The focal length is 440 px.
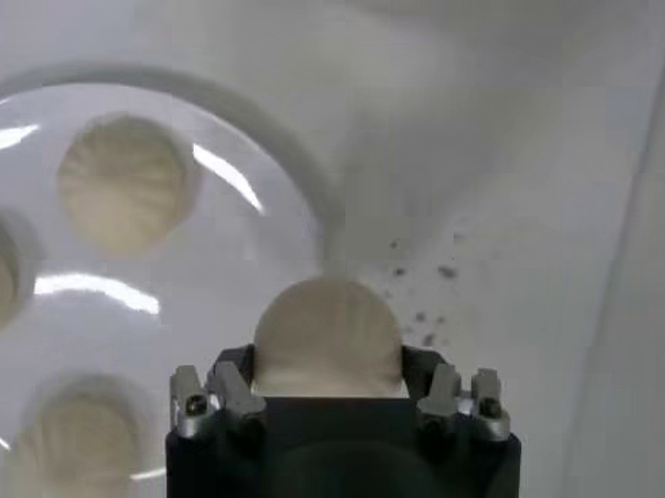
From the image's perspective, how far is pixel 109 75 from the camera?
32.7 cm

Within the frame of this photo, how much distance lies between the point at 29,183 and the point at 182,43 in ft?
0.513

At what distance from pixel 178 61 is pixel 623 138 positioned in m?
0.411

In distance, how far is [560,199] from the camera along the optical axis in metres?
0.430

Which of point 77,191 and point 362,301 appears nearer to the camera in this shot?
point 362,301

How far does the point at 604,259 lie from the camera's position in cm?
43.9

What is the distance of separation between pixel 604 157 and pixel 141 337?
0.450m

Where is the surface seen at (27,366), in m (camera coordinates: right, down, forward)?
(-0.237, 0.091, 0.328)

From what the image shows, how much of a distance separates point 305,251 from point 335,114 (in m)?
0.117

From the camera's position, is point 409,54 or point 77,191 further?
point 409,54

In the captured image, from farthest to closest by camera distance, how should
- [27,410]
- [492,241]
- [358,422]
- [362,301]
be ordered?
[492,241], [27,410], [362,301], [358,422]

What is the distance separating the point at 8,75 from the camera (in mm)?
310

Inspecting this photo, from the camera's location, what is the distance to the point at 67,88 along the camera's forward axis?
30.4 centimetres

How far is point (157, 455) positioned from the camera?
1.175ft

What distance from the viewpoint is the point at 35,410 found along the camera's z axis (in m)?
0.331

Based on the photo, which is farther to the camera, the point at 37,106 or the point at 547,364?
the point at 547,364

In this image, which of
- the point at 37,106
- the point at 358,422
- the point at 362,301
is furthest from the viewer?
the point at 37,106

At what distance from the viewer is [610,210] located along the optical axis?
0.437 metres

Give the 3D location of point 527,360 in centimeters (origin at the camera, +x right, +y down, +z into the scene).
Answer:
(18.6, 10.7, 43.4)

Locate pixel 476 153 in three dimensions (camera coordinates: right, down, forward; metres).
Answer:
(0.128, -0.085, 0.404)

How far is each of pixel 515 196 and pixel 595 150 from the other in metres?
0.094

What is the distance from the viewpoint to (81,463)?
1.073 ft

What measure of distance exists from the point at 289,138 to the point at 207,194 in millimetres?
80
